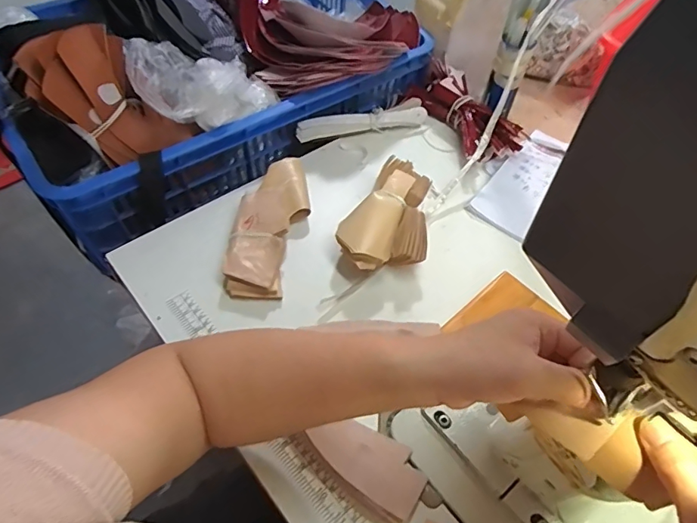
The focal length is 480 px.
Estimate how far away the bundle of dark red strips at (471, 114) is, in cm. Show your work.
Edge pixels: (428, 70), (522, 148)
True span ≈ 18.3 cm
Apparent span = √((522 − 428)² + (148 − 70)²) = 122 px
Distance from the camera = focal length × true span / apparent span = 480 × 18.3 / 122 = 72.0 cm
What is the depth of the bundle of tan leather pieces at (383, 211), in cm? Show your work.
Edge pixels: (392, 155), (392, 265)
True span ≈ 13.1 cm
Apparent span = 265 − 155 = 110 px
Distance from the camera = focal length × true span / apparent span = 480 × 13.1 / 110 = 57.2 cm
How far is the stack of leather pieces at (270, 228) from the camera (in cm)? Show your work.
Edge pixels: (291, 157), (244, 299)
True span ≈ 18.1 cm
Apparent span = √((291 − 244)² + (299 − 157)²) = 150 px
Distance from the camera = focal length × true span / apparent span = 480 × 18.1 / 150 = 57.9 cm
